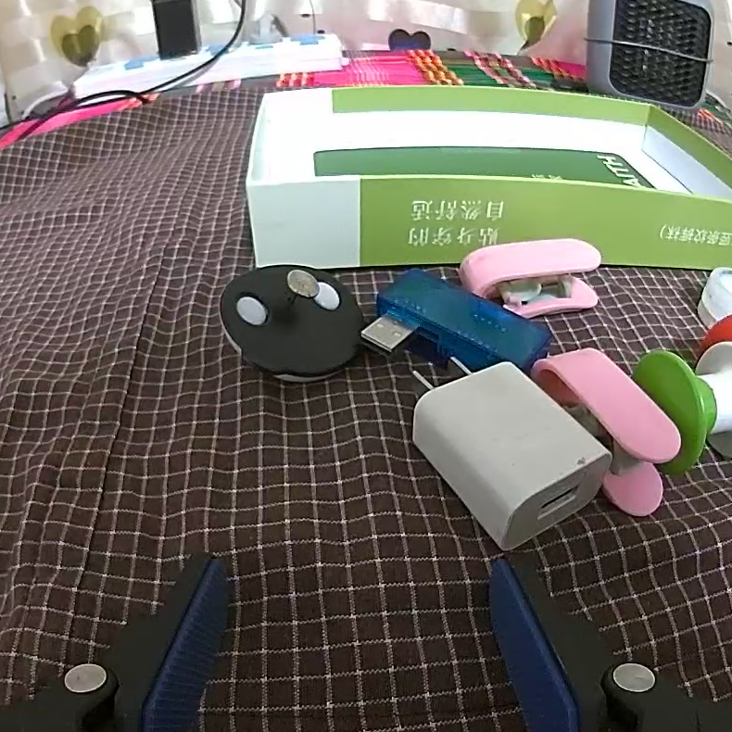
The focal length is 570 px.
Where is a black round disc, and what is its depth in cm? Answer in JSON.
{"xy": [290, 321], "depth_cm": 16.4}
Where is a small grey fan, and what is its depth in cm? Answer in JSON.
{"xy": [651, 34], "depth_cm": 34.7}
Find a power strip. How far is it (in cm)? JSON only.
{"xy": [266, 60], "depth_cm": 43.8}
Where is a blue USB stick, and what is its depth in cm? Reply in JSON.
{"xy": [466, 321], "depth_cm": 16.4}
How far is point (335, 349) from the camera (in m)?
0.17
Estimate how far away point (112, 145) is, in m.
0.31
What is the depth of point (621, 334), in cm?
18.3
